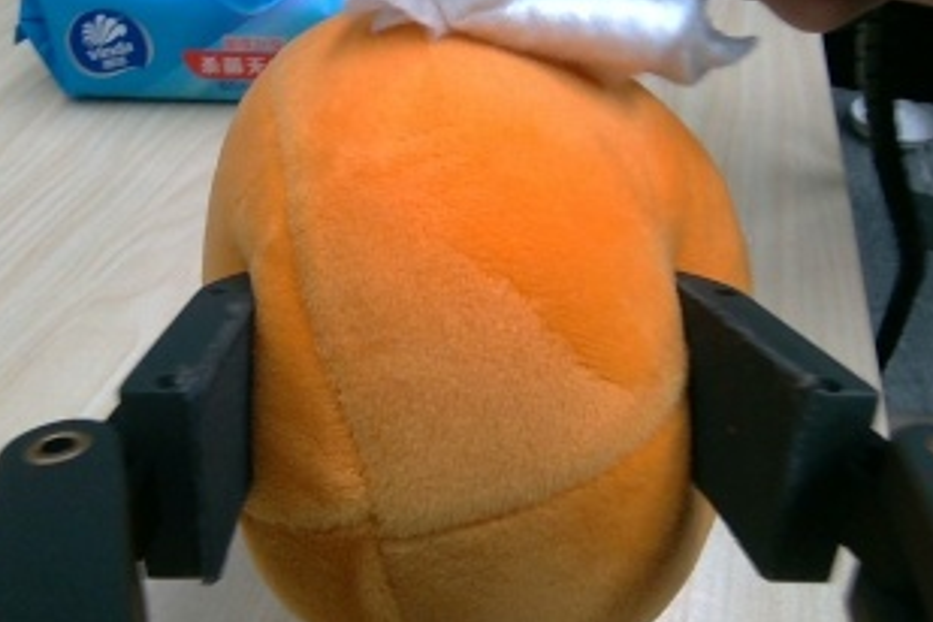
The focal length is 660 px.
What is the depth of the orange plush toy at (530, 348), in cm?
8.3
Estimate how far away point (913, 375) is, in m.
0.994
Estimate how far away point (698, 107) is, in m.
0.310
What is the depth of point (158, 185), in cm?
26.3
